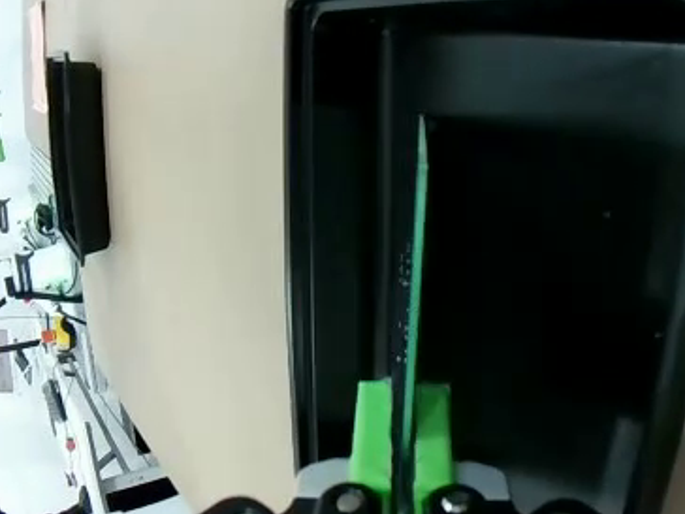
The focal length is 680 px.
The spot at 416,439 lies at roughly one hundred twenty-five millimetres from the camera.
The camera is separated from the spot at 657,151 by one hundred thirty-two millimetres.
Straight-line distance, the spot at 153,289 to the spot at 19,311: two thousand one hundred ninety-three millimetres.
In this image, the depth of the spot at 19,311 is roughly two thousand three hundred seventy-seven millimetres.
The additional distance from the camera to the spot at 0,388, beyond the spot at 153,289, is two thousand one hundred ninety-nine millimetres.
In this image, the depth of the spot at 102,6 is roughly five hundred twenty-three millimetres.
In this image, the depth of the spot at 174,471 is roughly five hundred thirty-seven millimetres.
